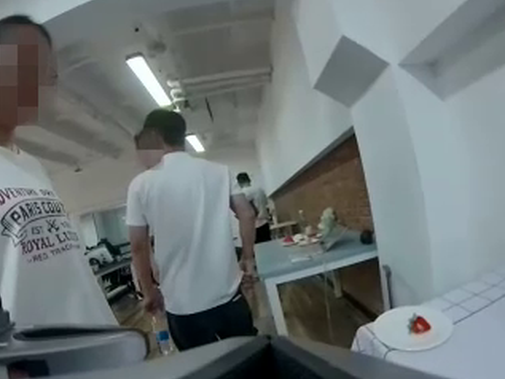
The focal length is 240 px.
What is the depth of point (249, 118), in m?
4.394
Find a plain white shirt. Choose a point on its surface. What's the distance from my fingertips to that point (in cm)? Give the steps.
Where the fingertips would meet: pixel (260, 330), depth ~ 10.7 cm
Plain white shirt: pixel (183, 228), depth ~ 90.7 cm
Forward = object depth - fingertip depth = 90.7 - 10.7 = 80.0 cm
Right of the fingertips ~ -34.9 cm
Down from the fingertips ~ -0.7 cm
Straight-line distance = sqrt(forward**2 + right**2 + down**2) = sqrt(80.0**2 + (-34.9)**2 + (-0.7)**2) = 87.3 cm
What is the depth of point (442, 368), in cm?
27.1
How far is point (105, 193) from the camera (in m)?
4.544
